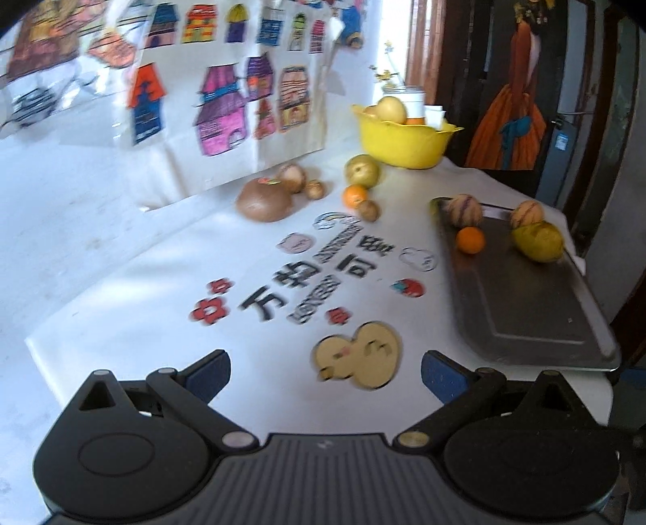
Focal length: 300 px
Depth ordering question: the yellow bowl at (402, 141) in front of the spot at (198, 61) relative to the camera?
No
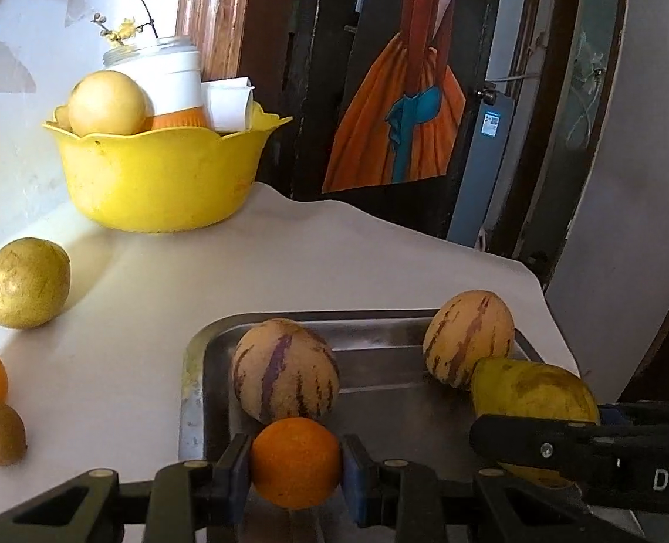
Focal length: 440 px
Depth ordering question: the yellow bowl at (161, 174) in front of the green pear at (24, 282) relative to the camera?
No
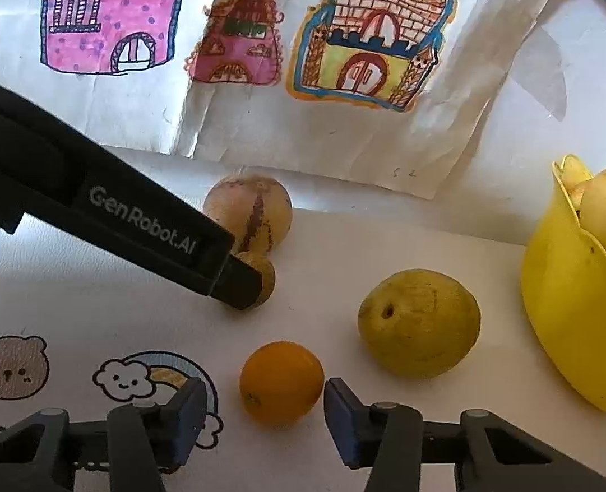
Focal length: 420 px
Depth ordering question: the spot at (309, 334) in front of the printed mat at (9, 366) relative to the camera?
No
